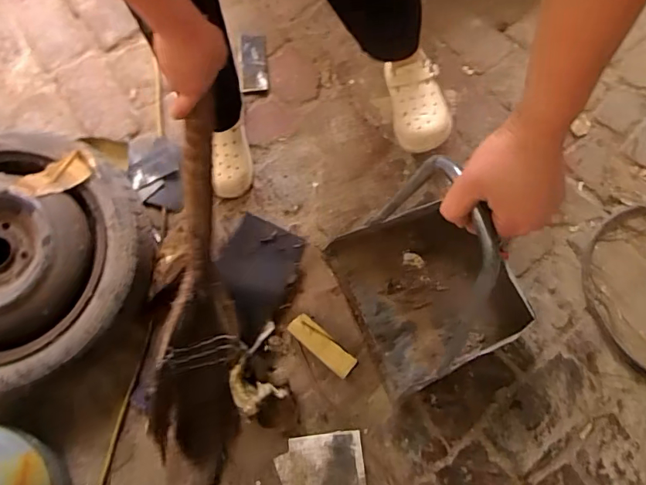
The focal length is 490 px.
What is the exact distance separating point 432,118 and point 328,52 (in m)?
0.299

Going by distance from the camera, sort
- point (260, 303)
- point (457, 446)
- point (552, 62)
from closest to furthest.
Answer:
point (552, 62) → point (457, 446) → point (260, 303)

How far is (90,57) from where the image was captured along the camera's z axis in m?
1.047

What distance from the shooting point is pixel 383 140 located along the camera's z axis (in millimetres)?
1002

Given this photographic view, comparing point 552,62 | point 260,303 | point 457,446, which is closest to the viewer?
point 552,62

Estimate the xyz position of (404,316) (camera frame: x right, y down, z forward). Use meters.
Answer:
(0.150, 0.135, 0.895)

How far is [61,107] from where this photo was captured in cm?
101.1

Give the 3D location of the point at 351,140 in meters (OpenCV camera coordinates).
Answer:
(0.059, -0.209, 0.994)

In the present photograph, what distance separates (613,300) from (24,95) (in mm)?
1230

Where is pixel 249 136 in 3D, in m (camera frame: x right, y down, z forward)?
(-0.148, -0.216, 0.990)

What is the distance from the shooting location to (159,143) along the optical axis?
3.234ft

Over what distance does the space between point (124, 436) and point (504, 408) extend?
66.4cm

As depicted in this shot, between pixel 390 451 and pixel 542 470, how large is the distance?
257mm

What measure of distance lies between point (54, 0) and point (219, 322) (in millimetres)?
818

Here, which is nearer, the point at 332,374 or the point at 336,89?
the point at 332,374

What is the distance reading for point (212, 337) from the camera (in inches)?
33.76

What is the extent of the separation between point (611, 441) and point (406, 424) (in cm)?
34.9

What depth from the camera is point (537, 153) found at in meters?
0.357

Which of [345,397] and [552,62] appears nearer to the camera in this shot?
[552,62]

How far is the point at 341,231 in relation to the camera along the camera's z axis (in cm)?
94.5

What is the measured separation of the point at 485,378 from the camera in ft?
2.831

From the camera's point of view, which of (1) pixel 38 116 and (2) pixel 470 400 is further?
(1) pixel 38 116

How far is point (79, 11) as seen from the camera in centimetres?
106.8
